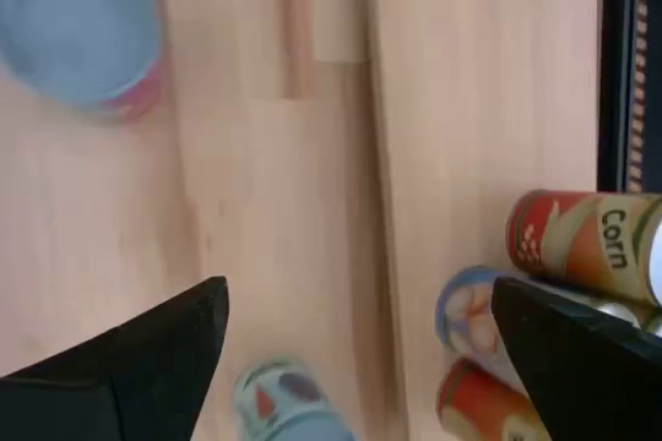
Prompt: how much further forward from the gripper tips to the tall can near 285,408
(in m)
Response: 0.082

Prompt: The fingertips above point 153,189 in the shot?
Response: no

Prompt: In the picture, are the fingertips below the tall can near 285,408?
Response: no

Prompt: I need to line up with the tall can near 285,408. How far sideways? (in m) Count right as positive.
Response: -0.037

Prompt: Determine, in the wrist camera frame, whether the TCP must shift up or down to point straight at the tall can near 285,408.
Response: down

